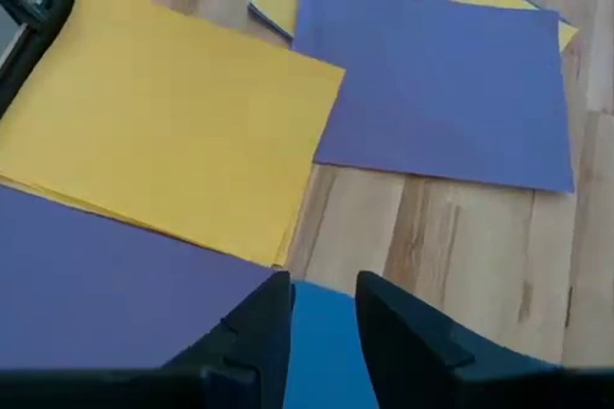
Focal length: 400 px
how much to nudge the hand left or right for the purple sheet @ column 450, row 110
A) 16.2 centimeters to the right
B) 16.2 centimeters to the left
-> A
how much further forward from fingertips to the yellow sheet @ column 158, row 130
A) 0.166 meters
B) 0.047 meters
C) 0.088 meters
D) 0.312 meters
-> D
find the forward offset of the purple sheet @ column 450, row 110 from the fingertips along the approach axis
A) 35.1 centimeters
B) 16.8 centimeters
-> A
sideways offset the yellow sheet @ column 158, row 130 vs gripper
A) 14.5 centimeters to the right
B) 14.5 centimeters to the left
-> B
